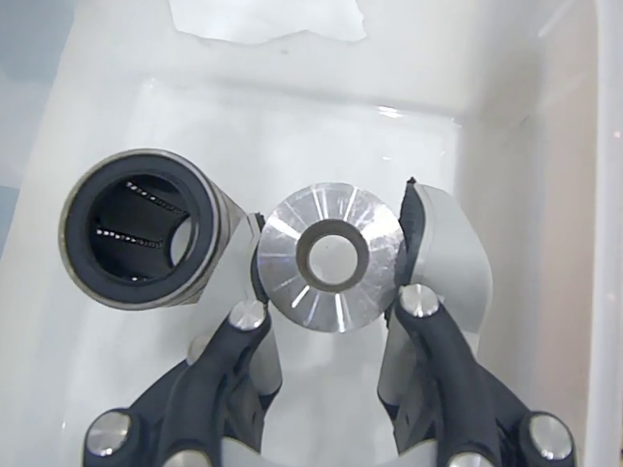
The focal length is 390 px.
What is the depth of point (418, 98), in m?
0.198
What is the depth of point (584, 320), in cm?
9.8
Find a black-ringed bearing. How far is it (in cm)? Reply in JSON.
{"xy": [137, 229], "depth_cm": 14.5}
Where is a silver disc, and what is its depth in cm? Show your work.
Location: (330, 269)
Edge pixels: (315, 330), (340, 182)
Apparent size = sqrt((340 - 315)^2 + (330 - 182)^2) = 150 px
True size: about 4.2 cm
Distance from the camera = focal length * true size / apparent size = 390 * 4.2 / 150 = 10.9 cm
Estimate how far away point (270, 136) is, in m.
0.201
